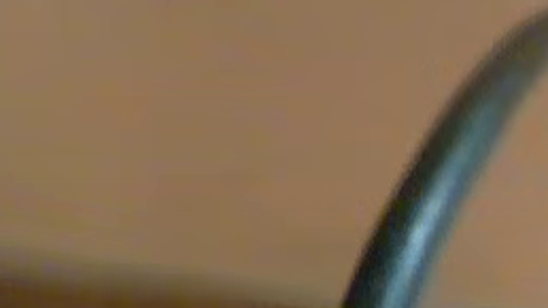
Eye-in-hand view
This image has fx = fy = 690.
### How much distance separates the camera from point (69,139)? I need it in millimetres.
~413 mm

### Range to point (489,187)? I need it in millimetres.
~374 mm

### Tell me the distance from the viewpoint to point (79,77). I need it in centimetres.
~35.6 cm

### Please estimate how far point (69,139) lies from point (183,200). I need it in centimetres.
~8.4 cm

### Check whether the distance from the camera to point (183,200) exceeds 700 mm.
Nope

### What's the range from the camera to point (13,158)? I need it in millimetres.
~449 mm

